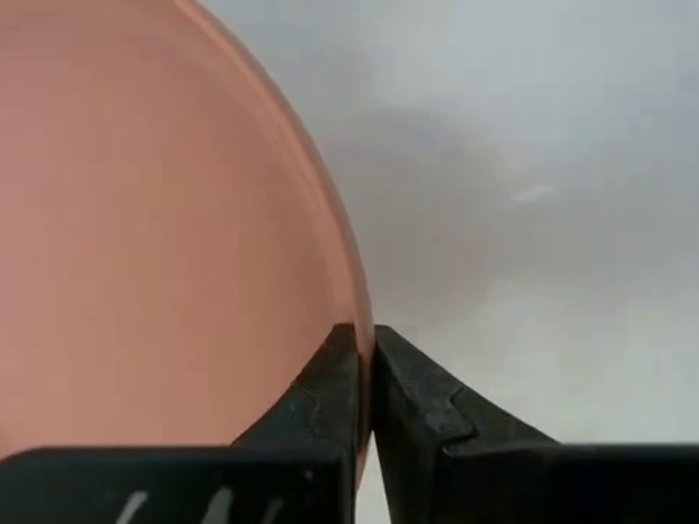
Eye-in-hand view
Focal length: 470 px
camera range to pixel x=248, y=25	226 mm
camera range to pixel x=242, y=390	127 mm
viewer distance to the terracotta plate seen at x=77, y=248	135 mm
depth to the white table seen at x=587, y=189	188 mm
